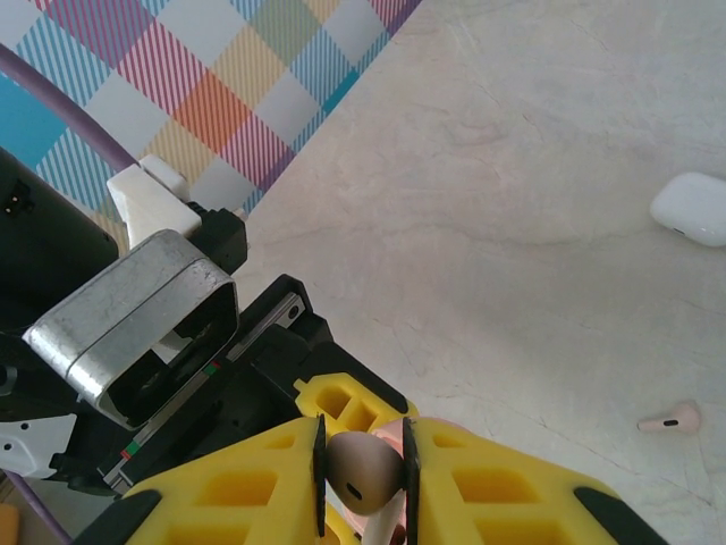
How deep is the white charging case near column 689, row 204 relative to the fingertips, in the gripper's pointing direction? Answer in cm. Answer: Close to 23.7 cm.
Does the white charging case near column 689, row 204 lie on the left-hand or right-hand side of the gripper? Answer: I'm going with right.
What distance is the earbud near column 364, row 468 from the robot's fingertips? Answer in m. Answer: I'd put it at 0.009 m.
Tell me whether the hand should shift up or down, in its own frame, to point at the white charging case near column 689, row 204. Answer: You'd move down.
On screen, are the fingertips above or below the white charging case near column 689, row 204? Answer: In the camera image, the fingertips are below the white charging case near column 689, row 204.
